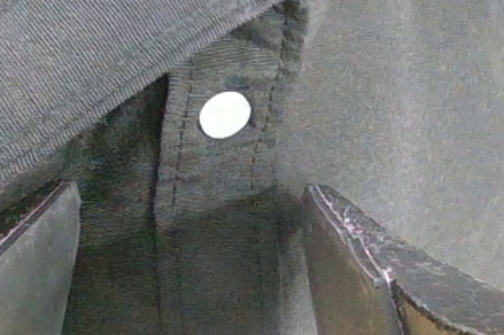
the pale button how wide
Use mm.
11 millimeters
